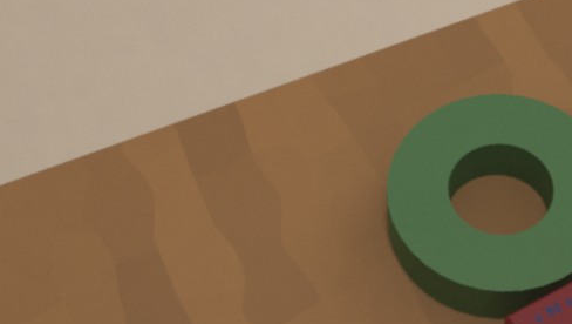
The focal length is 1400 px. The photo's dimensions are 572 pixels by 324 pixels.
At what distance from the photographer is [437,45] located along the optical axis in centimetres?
47.8

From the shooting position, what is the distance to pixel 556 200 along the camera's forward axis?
42.2 centimetres

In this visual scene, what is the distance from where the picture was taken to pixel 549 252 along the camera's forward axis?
1.354ft

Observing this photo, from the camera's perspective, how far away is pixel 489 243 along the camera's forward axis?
1.365 ft

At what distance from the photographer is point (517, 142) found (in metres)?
0.433

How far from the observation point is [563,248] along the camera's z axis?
0.413m

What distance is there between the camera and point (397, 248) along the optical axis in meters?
0.430

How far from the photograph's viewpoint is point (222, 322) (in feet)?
1.412

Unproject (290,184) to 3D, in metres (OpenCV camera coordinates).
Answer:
(0.001, 0.007, 0.454)

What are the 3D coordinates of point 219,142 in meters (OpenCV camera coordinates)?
(-0.022, -0.006, 0.464)

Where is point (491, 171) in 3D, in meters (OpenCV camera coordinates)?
(0.066, 0.003, 0.448)

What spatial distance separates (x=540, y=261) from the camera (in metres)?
0.412
